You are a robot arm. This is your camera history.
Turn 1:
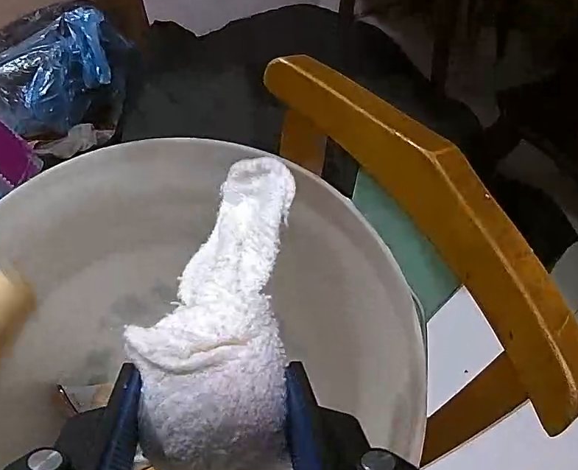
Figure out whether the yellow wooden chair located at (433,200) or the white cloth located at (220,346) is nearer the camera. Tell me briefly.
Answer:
The white cloth.
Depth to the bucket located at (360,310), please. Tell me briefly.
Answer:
20.5 cm from the camera.
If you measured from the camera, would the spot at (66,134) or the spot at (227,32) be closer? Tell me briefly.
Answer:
The spot at (66,134).
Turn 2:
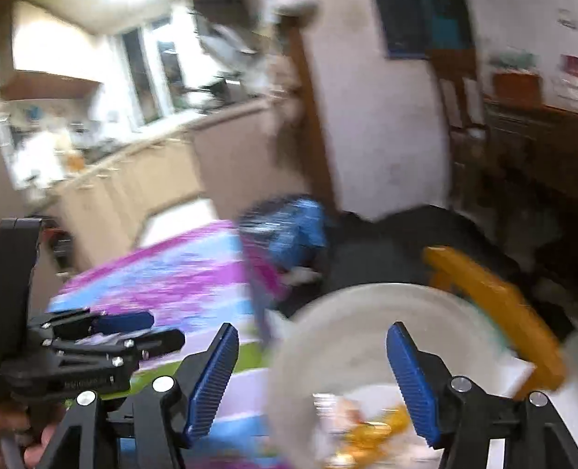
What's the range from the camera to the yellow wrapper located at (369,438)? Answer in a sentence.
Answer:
Its depth is about 28.0 cm.
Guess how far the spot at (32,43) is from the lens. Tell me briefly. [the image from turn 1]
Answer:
80.2 cm.
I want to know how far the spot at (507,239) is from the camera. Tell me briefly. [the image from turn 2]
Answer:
Maybe 107.7 cm.
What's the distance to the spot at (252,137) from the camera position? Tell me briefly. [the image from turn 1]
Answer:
About 76.6 cm.
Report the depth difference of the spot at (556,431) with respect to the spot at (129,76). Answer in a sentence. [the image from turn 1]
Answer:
I'd say -75.2 cm.
